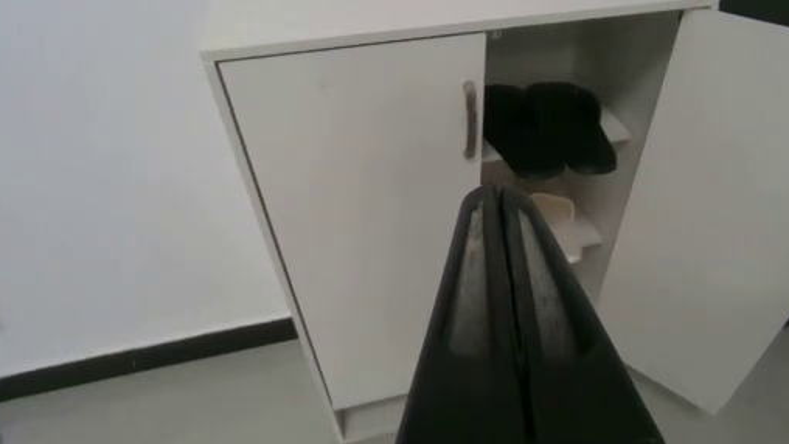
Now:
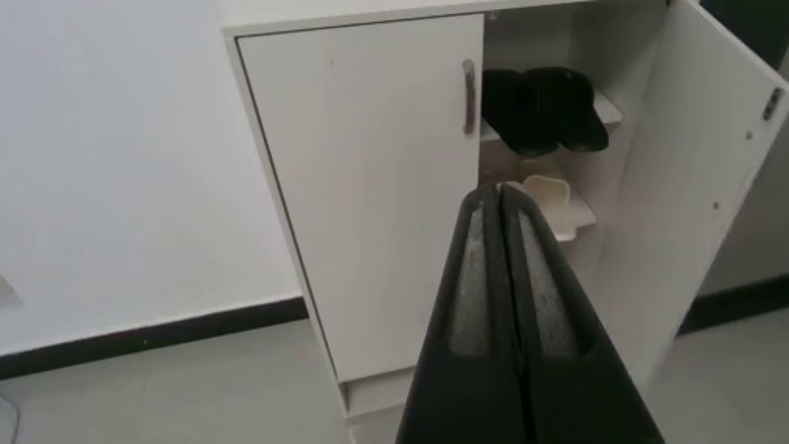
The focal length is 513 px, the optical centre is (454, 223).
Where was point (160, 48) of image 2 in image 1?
[144, 65]
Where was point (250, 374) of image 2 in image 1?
[243, 398]
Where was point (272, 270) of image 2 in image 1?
[261, 292]
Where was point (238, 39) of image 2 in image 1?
[219, 64]
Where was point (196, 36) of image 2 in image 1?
[181, 52]
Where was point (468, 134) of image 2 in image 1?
[469, 158]
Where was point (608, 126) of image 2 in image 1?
[615, 145]
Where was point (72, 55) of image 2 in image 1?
[49, 72]
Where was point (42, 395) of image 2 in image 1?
[26, 421]
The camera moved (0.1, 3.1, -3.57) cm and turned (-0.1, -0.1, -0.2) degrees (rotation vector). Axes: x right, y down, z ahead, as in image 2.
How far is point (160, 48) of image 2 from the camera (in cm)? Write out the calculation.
Match in image 1: (144, 65)
Lens distortion: small
Without the rotation = (144, 65) rotated by (0.1, 0.1, 0.2) degrees = (146, 63)
Parallax in y = 63 - 48 = 15 px
Pixels from centre = 63 - 223 = -160 px
Depth = (focal length × move down - pixels from centre × move ahead) / parallax = (513 × 3.1 - (-160) × (-3.57)) / 15 = (1590.3 - 571.2) / 15 = 1019.1 / 15 = 67.9 cm
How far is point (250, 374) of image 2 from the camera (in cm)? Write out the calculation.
Match in image 1: (243, 398)
Lens distortion: small
Without the rotation = (243, 398) rotated by (0.1, 0.1, 0.2) degrees = (244, 396)
Parallax in y = 396 - 374 = 22 px
Pixels from centre = 396 - 223 = 173 px
Depth = (focal length × move down - pixels from centre × move ahead) / parallax = (513 × 3.1 - 173 × (-3.57)) / 22 = (1590.3 - (-617.61)) / 22 = 2207.91 / 22 = 100.4 cm
